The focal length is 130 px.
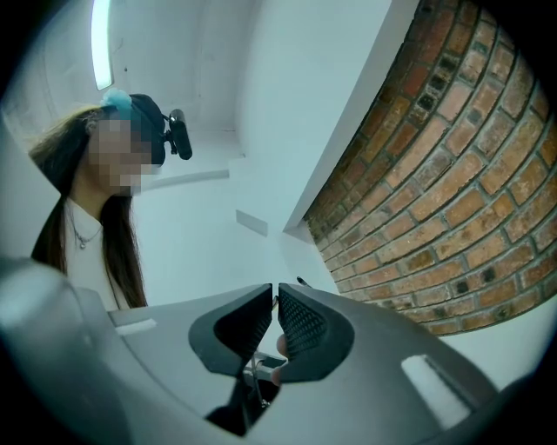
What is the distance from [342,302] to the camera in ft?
0.22

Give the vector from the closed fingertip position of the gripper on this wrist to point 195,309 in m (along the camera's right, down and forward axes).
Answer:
(-0.039, -0.004, -0.050)

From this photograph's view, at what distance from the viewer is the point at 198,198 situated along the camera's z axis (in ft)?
2.95

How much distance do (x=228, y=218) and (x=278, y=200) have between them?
1.258ft

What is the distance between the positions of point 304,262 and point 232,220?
0.53m

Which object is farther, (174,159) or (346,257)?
(174,159)

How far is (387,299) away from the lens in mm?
342

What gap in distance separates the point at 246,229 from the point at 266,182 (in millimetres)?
325

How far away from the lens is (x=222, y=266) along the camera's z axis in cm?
67.9

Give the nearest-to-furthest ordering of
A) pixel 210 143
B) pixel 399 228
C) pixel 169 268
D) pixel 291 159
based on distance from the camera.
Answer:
pixel 399 228, pixel 291 159, pixel 169 268, pixel 210 143

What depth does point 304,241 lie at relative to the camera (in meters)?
0.73

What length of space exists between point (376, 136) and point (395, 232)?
30.5cm

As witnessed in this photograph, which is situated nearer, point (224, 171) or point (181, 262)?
point (181, 262)

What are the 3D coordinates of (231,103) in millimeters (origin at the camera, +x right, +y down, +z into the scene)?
(-624, -1564, 1353)

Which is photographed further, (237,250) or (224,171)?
(224,171)

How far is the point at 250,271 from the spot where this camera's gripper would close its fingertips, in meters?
0.65

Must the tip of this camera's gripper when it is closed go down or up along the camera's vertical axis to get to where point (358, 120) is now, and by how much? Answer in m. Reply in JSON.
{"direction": "up", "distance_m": 0.344}

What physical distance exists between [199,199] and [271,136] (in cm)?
67.9

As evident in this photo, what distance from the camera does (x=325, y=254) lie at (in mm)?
654

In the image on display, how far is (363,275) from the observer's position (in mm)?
444

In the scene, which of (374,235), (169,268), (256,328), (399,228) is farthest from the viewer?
(169,268)

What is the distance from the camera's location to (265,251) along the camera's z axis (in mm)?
775

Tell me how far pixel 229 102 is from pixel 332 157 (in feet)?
6.07

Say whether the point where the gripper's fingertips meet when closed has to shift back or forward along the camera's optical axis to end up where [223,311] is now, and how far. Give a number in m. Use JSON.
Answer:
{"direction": "back", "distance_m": 0.047}

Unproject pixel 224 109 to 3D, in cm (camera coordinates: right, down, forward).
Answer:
(-73.6, -149.8, 138.4)

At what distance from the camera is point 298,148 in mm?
450

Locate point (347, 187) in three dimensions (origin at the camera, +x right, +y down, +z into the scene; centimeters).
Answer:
(26.7, -12.9, 46.5)
